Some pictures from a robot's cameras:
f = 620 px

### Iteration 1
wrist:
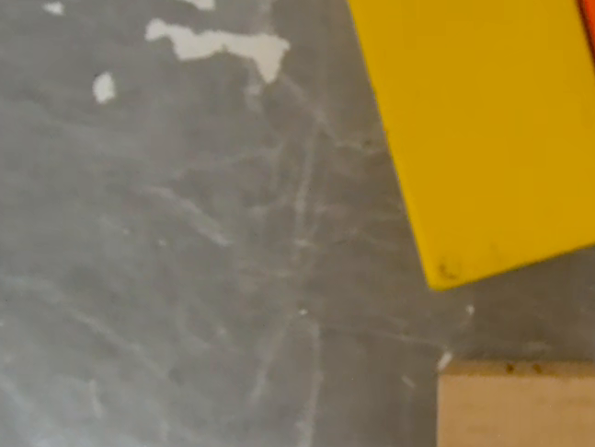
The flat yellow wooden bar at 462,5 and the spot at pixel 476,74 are 9 millimeters apart.
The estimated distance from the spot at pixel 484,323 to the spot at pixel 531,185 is 26 millimeters.
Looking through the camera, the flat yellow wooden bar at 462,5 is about 82 millimeters away.

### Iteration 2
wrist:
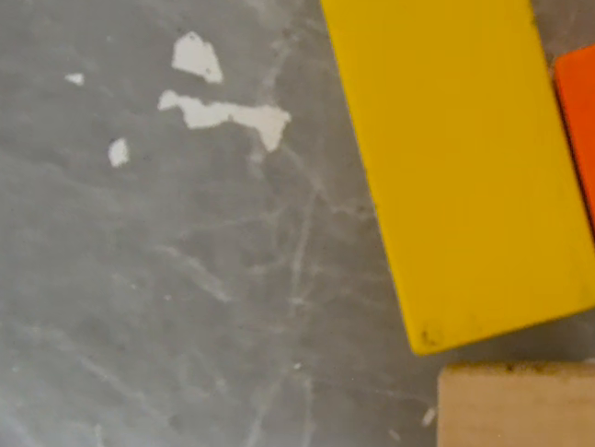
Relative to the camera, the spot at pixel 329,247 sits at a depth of 111 millimeters.
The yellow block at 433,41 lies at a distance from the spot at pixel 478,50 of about 7 millimeters.
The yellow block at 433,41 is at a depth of 89 millimeters.
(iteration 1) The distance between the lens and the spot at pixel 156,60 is 116 millimeters.
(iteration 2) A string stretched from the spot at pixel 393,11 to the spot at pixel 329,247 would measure 39 millimeters.
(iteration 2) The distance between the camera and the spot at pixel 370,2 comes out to 94 millimeters.
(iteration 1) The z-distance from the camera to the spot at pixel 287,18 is 107 millimeters.
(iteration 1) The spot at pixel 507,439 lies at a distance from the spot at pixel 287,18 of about 70 millimeters.
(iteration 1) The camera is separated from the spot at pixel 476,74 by 81 millimeters.
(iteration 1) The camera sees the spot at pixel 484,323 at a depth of 94 millimeters.
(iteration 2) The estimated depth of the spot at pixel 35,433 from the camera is 133 millimeters.
